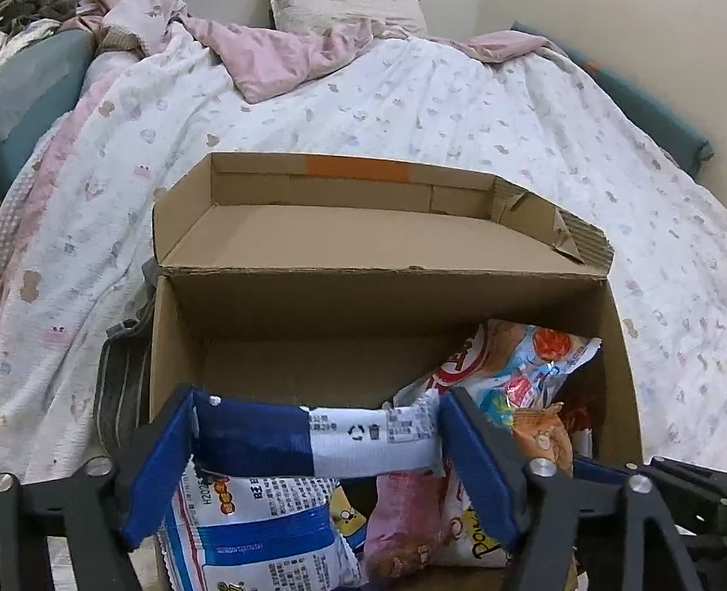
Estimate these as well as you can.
- Tell me how far into the scene pixel (296, 219) sits, measured from the camera. Report lengths in centimeters.
= 26.9
- What is the depth value of pixel (196, 273)? Report lengths in centimeters.
= 16.0
- What's the range from the camera to pixel (347, 175)? Report lengths in centimeters.
= 33.3
- Pixel (61, 239) — depth? Report lengths in centimeters.
= 25.7
